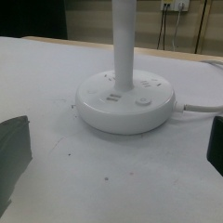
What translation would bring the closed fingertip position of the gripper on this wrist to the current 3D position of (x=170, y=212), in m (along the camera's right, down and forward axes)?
(0.039, 0.065, 0.032)

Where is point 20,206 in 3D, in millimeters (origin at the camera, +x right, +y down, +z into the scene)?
(-70, 73, 150)

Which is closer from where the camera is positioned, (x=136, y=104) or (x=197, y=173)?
(x=197, y=173)

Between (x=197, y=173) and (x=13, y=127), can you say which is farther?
(x=197, y=173)

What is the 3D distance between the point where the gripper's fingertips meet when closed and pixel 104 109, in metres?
0.093

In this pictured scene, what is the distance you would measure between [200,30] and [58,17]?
925mm

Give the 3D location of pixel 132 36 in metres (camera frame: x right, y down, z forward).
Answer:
(0.021, -0.075, 0.203)

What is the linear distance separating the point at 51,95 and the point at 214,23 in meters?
1.299

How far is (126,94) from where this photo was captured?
0.226 meters

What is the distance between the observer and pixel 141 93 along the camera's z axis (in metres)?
0.228

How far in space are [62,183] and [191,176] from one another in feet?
0.348

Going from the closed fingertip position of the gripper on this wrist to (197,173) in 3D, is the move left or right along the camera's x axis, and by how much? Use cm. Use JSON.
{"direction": "right", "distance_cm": 6.9}

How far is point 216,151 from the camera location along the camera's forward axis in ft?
0.298

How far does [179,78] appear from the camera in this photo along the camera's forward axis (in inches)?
12.72

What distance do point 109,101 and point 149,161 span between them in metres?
0.073

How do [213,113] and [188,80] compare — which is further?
[188,80]

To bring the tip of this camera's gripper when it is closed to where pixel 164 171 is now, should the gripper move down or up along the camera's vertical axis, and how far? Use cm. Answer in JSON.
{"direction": "down", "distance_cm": 4.5}

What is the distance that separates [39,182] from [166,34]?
143.7 cm

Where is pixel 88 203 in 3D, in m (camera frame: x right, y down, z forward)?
(-0.017, 0.070, 0.151)

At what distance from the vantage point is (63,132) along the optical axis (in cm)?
22.2

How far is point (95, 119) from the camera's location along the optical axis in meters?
0.209

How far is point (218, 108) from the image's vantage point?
0.235 meters

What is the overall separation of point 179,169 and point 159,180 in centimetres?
2.2

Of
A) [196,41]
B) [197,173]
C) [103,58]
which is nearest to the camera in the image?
[197,173]

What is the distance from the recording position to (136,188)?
6.32 inches

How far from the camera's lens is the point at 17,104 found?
0.904 ft

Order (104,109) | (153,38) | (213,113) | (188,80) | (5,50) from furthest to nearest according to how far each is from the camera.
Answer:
(153,38) → (5,50) → (188,80) → (213,113) → (104,109)
